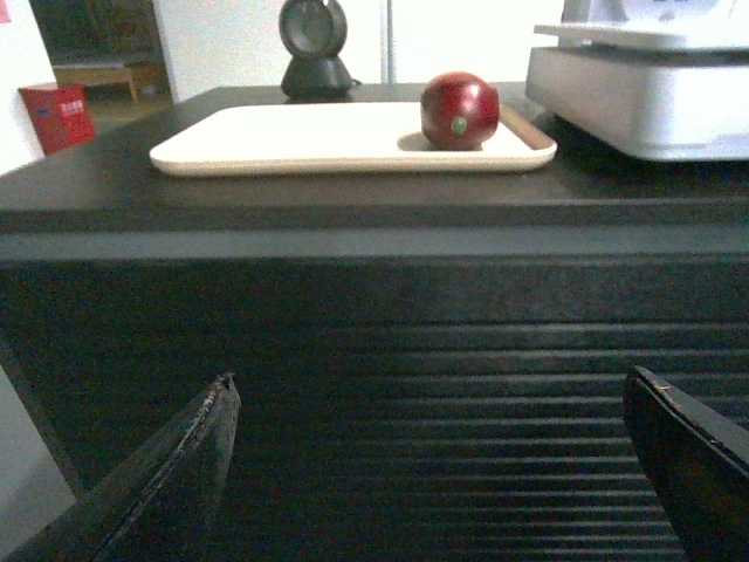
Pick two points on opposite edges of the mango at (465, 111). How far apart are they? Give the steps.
Real size: about 6.1 cm
Endpoints: (420, 111), (500, 111)
Apparent size = 500 - 420 = 80 px
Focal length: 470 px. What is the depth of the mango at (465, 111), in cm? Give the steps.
Depth = focal length * real size / apparent size = 470 * 6.1 / 80 = 35.8 cm
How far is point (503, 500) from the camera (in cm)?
39.9
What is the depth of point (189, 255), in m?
0.303
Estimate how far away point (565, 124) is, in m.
0.455
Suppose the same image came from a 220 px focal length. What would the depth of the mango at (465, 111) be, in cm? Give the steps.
Depth = focal length * real size / apparent size = 220 * 6.1 / 80 = 16.8 cm
